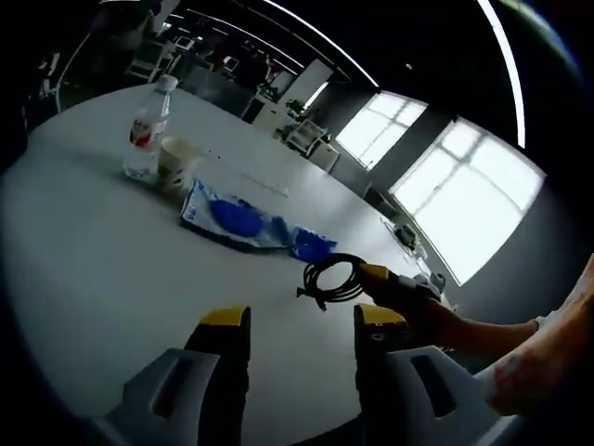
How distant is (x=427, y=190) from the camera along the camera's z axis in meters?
2.296

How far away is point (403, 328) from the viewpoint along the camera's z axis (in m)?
0.072

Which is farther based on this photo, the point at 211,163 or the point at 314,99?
the point at 314,99

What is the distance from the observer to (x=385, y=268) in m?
0.278

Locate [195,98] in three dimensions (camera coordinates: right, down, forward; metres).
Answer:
(-0.519, -0.588, 0.710)

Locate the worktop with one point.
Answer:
[83, 279]

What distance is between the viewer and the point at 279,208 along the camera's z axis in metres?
0.500

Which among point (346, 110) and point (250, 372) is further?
point (346, 110)

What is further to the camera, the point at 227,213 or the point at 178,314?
the point at 227,213

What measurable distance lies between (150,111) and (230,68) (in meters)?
3.311

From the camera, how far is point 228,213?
1.084 ft

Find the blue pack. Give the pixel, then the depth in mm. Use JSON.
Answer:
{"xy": [244, 221], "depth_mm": 344}

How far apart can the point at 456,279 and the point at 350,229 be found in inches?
70.66

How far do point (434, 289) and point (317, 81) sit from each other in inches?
245.12

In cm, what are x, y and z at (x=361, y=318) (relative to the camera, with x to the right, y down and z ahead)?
(3.0, 5.0, 8.8)

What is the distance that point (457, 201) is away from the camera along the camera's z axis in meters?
1.892

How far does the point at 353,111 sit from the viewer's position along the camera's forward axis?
4241 mm

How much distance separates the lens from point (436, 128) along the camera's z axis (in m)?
2.326

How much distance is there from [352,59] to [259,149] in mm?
4196
